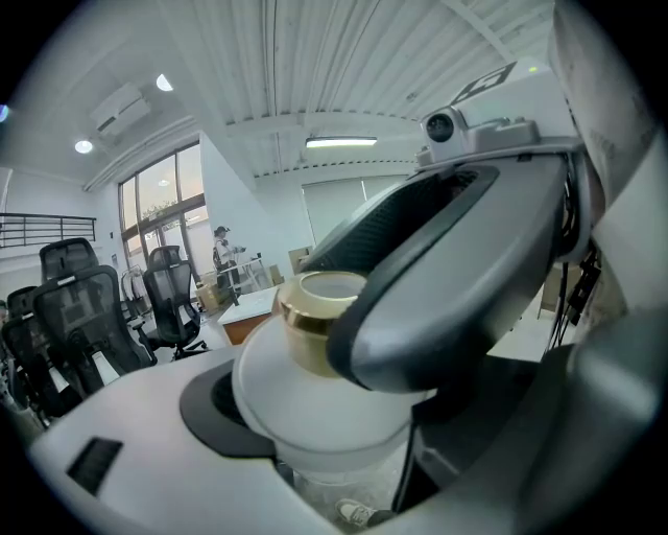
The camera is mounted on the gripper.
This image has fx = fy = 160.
- Which is nearest the camera out of the spot at (245, 188) and the spot at (294, 149)? Answer in JSON.
- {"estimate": "spot at (294, 149)"}
- Find the distance between the spot at (241, 223) and the camera. I need it in meters. Answer in JSON.
- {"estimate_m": 3.49}
- farther from camera: the spot at (251, 157) or the spot at (267, 219)? Answer in JSON.
- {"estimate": "spot at (267, 219)"}
- camera to the spot at (261, 227) distance pls
I need it in meters. Answer in JSON.
- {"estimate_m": 3.64}
- From the spot at (251, 157), how far is the spot at (267, 219), in meters? Answer in JSON.
- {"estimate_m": 1.53}
- Any idea how far the spot at (241, 223) is from the spot at (294, 149), in meters? Answer in JSON.
- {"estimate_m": 2.12}
